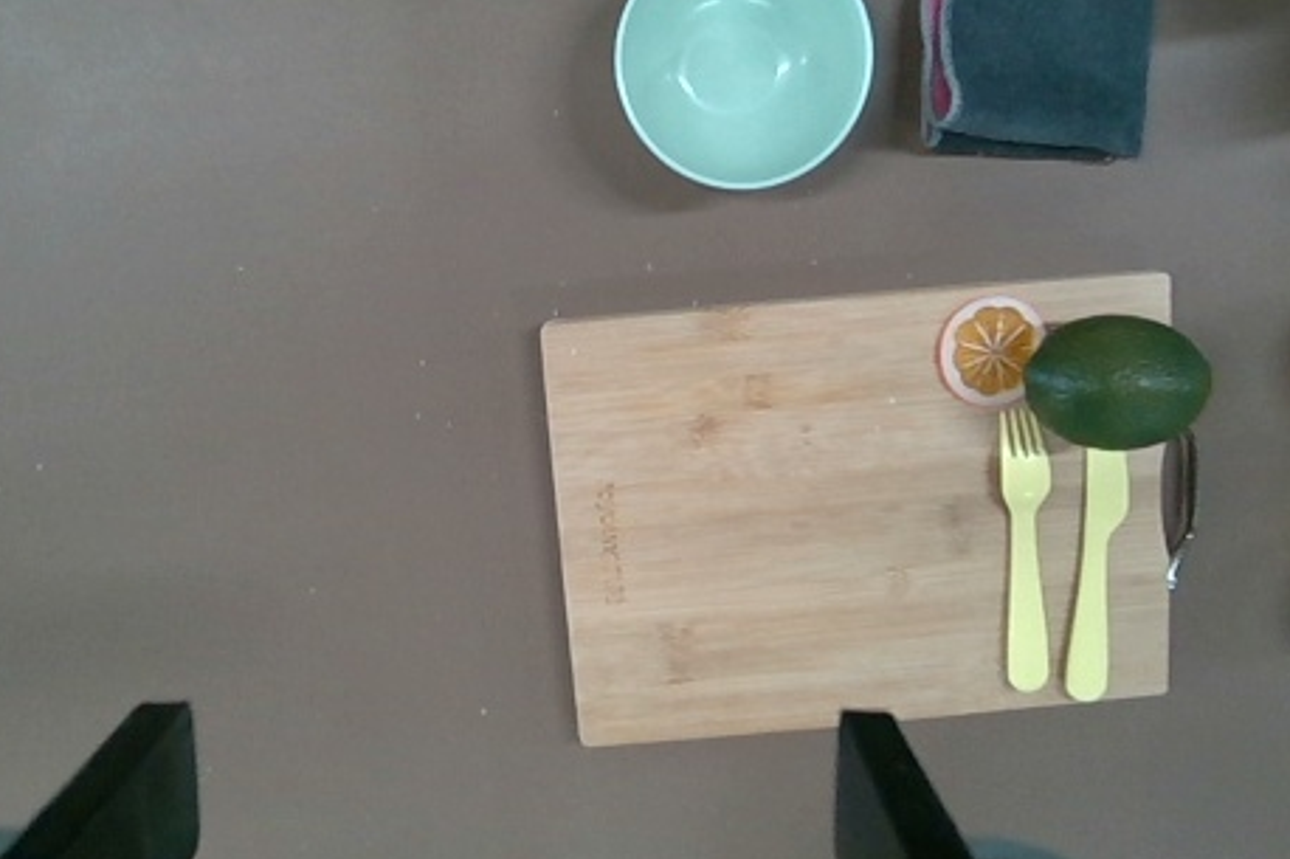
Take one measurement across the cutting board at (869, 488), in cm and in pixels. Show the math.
Physical span ≈ 23.0 cm
Opposite edges: (854, 297), (888, 707)
Span in pixels = √((888 - 854)² + (707 - 297)²) = 411 px
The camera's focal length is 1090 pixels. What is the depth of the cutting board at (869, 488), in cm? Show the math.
Distance from the camera = focal length × physical span / span in pixels = 1090 × 23.0 / 411 = 61.0 cm
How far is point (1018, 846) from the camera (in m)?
0.628
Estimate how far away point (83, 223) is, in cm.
56.9
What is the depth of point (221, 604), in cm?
60.3
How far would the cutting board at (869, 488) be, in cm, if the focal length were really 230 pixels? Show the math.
Distance from the camera = focal length × physical span / span in pixels = 230 × 23.0 / 411 = 12.9 cm
